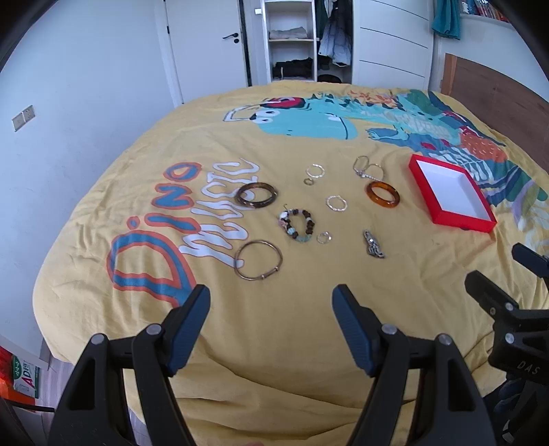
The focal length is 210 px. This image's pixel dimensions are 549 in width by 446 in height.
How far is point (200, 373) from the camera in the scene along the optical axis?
0.186m

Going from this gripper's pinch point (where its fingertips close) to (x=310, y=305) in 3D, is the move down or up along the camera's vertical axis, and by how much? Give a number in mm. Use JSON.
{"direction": "down", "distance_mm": 58}

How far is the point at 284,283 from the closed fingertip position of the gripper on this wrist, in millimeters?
149

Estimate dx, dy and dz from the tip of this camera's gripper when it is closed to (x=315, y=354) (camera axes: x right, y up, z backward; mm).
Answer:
(51, -109, -80)

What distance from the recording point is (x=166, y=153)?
557 mm

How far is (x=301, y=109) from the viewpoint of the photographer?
715mm

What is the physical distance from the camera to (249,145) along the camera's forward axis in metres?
0.530

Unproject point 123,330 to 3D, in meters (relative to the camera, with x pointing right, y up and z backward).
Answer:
(-0.218, -0.147, -0.228)

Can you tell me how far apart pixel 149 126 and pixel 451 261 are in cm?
228.6

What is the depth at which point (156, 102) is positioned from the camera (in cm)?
164.0

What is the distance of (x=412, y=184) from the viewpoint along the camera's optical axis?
40.0 centimetres

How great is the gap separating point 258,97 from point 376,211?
0.872m

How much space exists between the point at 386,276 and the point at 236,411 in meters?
0.262

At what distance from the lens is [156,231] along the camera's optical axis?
1.127 ft

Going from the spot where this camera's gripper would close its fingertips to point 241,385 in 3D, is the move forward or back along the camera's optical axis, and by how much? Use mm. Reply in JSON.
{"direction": "forward", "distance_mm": 49}

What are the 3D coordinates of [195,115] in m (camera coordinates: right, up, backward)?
(-0.341, 0.516, -0.795)

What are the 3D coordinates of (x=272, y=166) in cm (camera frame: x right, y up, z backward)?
(0.3, 14.8, -46.3)

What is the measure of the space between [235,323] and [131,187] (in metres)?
0.465

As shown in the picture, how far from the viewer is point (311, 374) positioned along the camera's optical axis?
198 mm

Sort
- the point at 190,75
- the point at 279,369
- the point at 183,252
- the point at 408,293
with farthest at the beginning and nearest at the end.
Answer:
the point at 190,75, the point at 183,252, the point at 408,293, the point at 279,369

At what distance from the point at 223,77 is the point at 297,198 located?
2.000m

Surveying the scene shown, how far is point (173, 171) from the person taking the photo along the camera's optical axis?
482mm

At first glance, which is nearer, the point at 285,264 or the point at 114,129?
the point at 285,264

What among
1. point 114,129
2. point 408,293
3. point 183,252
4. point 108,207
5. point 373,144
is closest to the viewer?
point 408,293

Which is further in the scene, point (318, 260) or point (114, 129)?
point (114, 129)

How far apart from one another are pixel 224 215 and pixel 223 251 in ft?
0.255

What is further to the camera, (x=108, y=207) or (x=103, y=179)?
(x=103, y=179)
